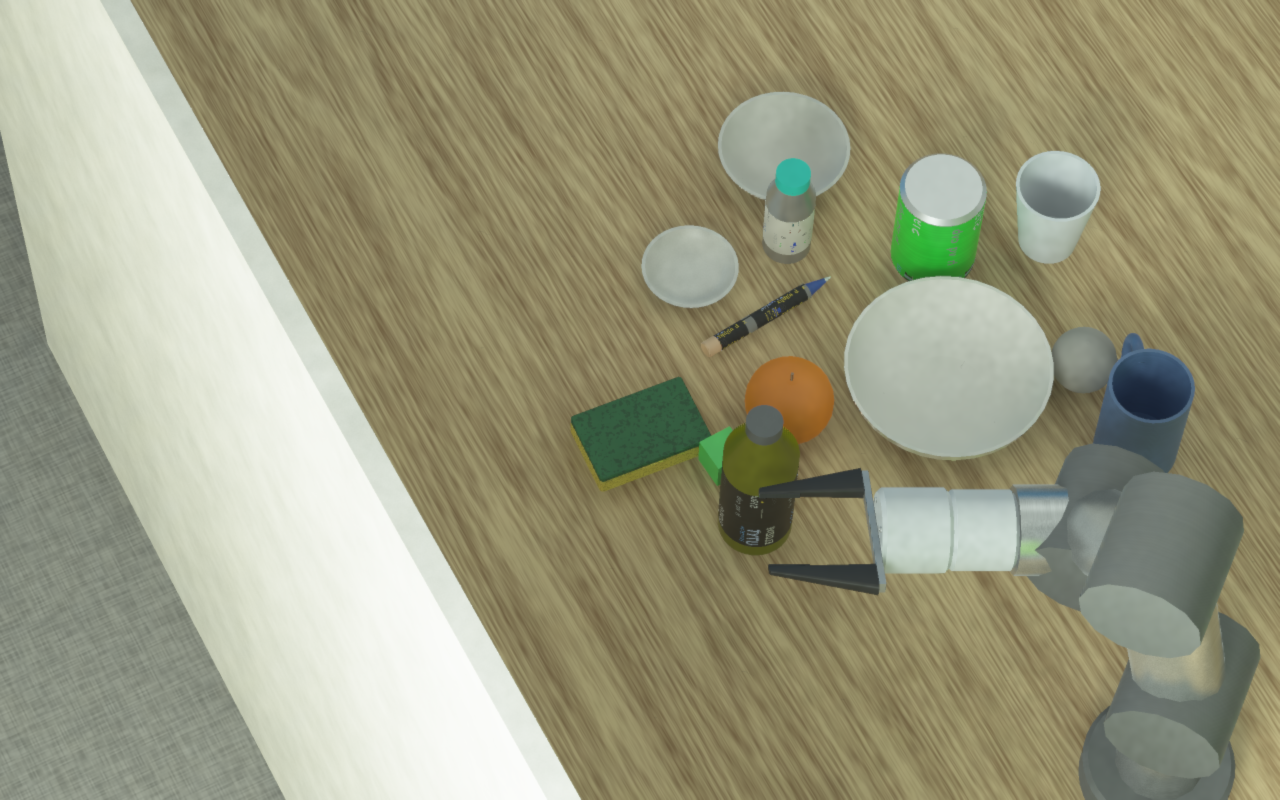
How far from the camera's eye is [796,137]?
3.39m

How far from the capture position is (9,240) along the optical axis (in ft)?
13.29

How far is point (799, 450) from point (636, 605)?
19.5 centimetres

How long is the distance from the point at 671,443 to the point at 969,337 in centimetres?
28.3

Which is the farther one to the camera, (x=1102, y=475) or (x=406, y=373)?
(x=406, y=373)

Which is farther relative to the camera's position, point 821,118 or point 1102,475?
point 821,118

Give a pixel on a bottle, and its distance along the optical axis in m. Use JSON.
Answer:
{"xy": [789, 213], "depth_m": 3.261}

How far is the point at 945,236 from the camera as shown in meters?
3.24

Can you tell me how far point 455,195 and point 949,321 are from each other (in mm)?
449

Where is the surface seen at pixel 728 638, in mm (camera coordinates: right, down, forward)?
(73, 197, 3145)

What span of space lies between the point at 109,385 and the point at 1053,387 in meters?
0.96

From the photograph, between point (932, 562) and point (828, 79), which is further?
point (828, 79)

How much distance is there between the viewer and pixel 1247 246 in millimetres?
3348

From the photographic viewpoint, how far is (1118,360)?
3.17 m

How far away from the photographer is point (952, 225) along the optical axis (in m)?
3.23

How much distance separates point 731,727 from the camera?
3105 mm

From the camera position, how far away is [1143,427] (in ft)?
10.31

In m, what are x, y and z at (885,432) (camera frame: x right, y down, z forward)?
(0.205, 0.027, 3.190)

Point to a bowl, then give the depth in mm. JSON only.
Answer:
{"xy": [690, 266], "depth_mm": 3321}
